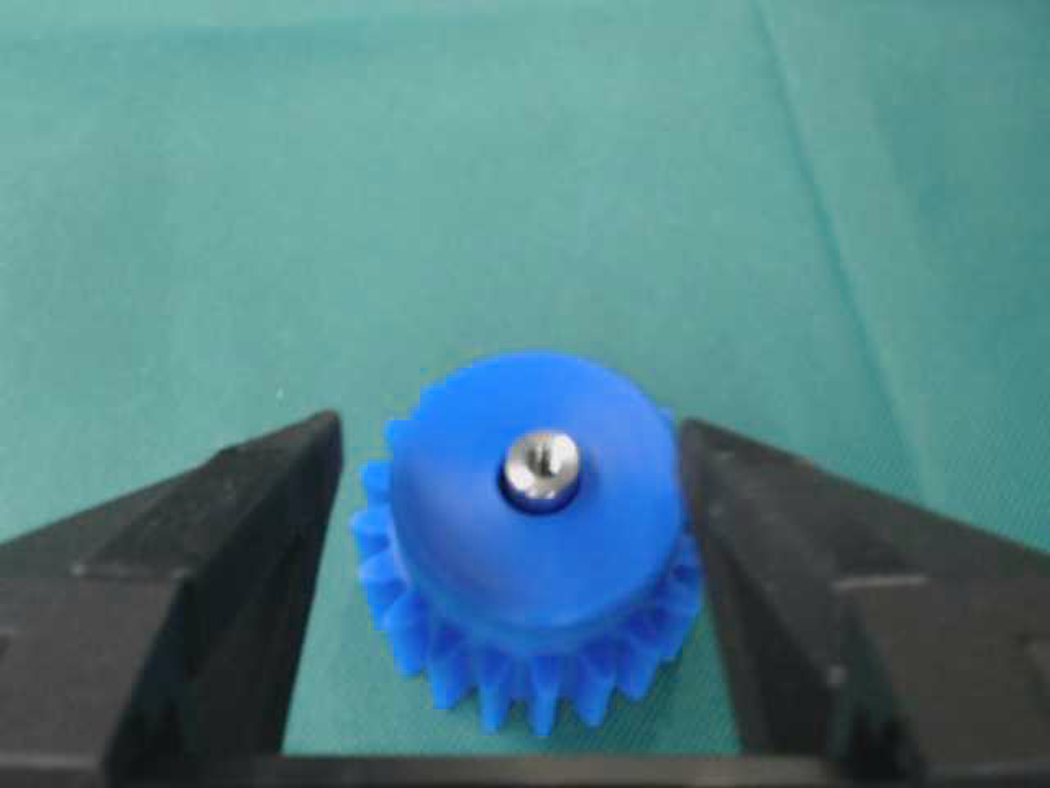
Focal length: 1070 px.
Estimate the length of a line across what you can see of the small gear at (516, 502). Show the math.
True size ~ 6.8 cm
Edges: (490, 359), (557, 717)
Apparent size = sqrt((557 - 490)**2 + (717 - 359)**2) = 364 px
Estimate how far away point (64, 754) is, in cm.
7.8
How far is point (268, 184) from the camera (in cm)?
26.0
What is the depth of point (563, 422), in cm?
18.0
